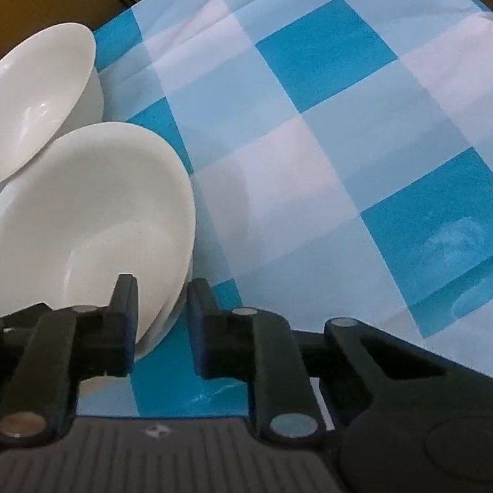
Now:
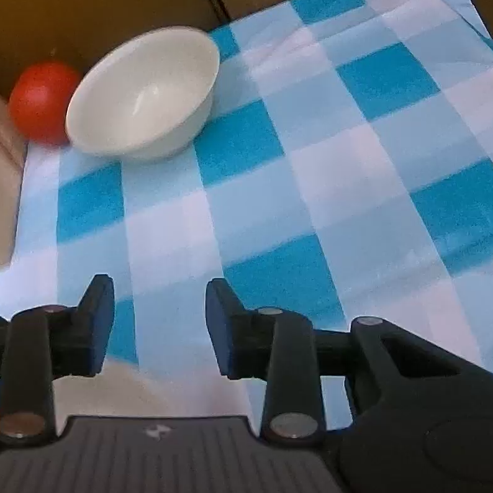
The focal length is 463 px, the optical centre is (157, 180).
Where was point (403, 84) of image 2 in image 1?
[346, 55]
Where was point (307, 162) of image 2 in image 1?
[223, 181]
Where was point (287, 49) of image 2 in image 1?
[196, 28]
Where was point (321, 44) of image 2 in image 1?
[237, 15]
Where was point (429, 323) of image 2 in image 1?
hidden
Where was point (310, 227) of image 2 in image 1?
[229, 273]
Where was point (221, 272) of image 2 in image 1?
hidden
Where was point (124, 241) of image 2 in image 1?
hidden
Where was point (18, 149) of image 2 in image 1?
out of view
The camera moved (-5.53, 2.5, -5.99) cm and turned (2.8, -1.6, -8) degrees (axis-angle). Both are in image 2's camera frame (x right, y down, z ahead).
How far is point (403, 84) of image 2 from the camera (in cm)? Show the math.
In image 1: (346, 55)
Lens distortion: too large to triangulate
Estimated depth ≈ 26.4 cm
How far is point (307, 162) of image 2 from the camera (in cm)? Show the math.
In image 1: (223, 181)
Lens distortion: too large to triangulate
Estimated depth ≈ 26.7 cm
